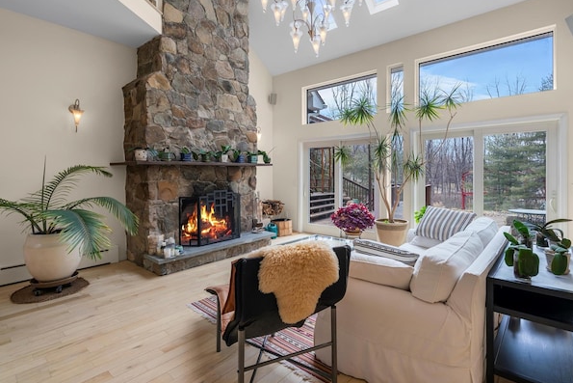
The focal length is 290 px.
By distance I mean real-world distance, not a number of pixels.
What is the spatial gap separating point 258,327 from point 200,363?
0.82 m

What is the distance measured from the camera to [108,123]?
4235 mm

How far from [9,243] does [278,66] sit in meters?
5.39

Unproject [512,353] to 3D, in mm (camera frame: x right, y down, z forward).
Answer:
(1474, 1052, 1848)

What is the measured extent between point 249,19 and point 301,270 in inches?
215

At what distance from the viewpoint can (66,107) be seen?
12.7 ft

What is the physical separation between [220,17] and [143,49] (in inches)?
52.6

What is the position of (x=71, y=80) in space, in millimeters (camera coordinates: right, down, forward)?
(-2871, -1485, 3888)

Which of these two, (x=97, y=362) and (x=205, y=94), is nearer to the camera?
(x=97, y=362)

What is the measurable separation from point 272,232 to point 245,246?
1.03 metres

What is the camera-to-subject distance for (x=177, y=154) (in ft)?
13.7

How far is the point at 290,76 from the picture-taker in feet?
20.8

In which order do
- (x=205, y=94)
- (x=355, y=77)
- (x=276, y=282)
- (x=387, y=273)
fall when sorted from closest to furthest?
1. (x=276, y=282)
2. (x=387, y=273)
3. (x=205, y=94)
4. (x=355, y=77)

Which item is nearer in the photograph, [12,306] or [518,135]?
[12,306]

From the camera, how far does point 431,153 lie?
470 centimetres

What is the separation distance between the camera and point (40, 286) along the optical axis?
124 inches

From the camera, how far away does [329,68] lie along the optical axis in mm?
5721

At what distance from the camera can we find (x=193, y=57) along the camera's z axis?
14.3ft

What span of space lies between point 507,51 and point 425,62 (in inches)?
43.5

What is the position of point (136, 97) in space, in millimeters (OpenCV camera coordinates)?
(-2121, -1324, 4090)

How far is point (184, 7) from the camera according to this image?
13.9 ft

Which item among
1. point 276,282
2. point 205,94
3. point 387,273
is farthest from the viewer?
point 205,94

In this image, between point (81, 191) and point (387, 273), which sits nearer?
point (387, 273)
